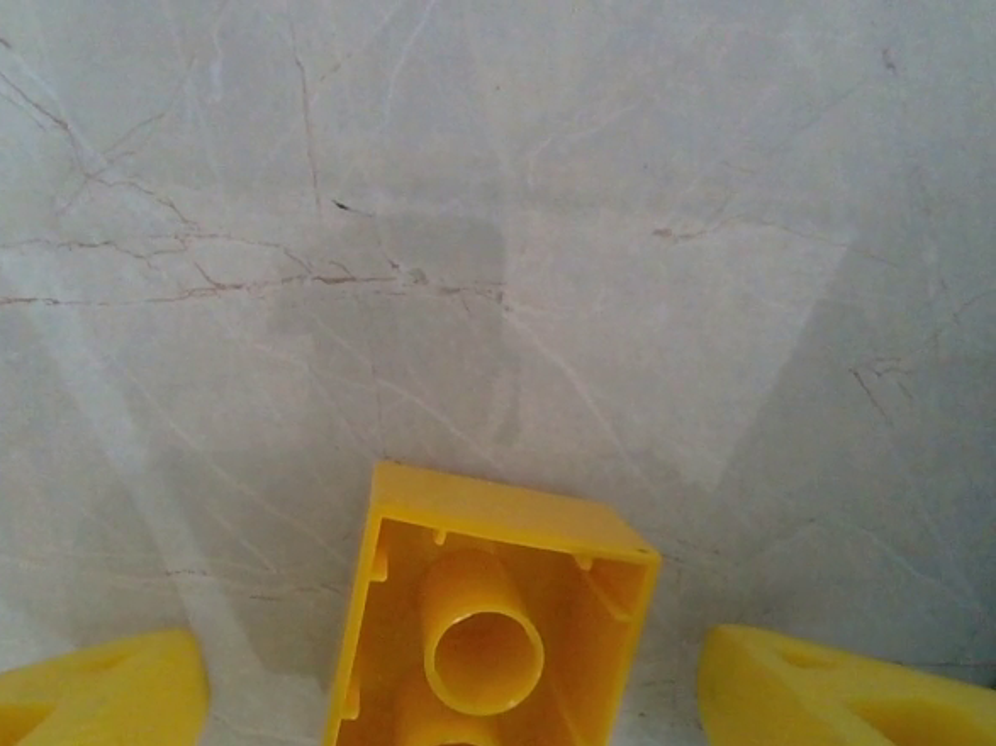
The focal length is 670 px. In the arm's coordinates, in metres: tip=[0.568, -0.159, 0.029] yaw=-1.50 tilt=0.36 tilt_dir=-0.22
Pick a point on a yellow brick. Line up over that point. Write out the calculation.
Yellow brick: at (484, 653)
Going straight down, the gripper lands at: (448, 661)
Offset right in the image: about 0.004 m
Offset up in the image: about 0.008 m
Image right, in the arm's axes = (cos(yaw), sin(yaw)) = (cos(-1.50), sin(-1.50)) = (0.071, -0.997)
Image up, in the arm's axes = (-sin(yaw), cos(yaw)) = (0.997, 0.071)
Move = offset right * image right + offset up * image up = 0.004 * (0.071, -0.997) + 0.008 * (0.997, 0.071) = (0.008, -0.003) m
Target = tip + move = (0.568, -0.159) + (0.008, -0.003) = (0.576, -0.162) m
Length of the move = sqrt(0.008^2 + (-0.003)^2) = 0.009 m
Lined up before moving (within 0.02 m)? 0.009 < 0.02, so yes
